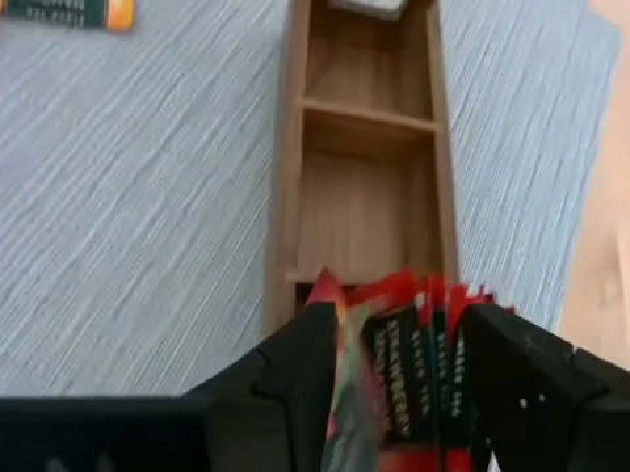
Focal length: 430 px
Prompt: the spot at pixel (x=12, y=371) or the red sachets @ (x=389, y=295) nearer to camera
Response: The red sachets @ (x=389, y=295)

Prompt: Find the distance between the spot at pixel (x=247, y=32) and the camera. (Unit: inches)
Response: 10 inches

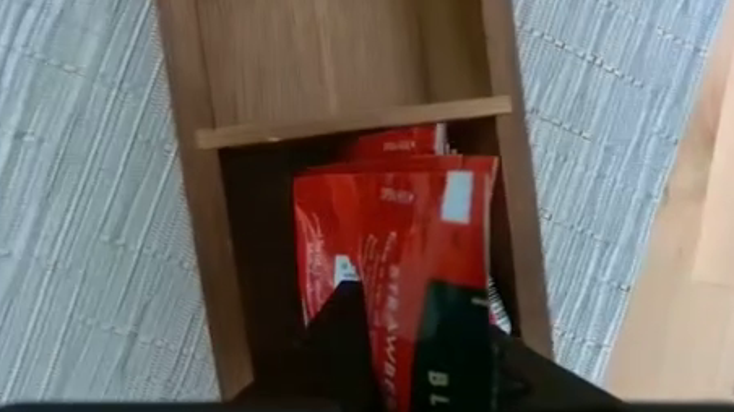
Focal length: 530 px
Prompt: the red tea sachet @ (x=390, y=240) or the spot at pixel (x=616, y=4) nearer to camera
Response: The red tea sachet @ (x=390, y=240)

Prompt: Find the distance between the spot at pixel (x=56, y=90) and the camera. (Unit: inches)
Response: 5 inches

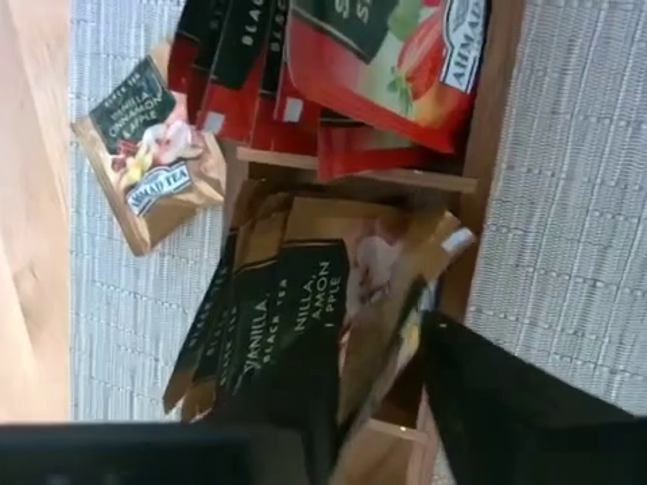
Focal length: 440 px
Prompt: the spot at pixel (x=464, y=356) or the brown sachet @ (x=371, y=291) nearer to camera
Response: The spot at pixel (x=464, y=356)

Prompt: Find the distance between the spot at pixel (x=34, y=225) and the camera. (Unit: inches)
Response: 9 inches

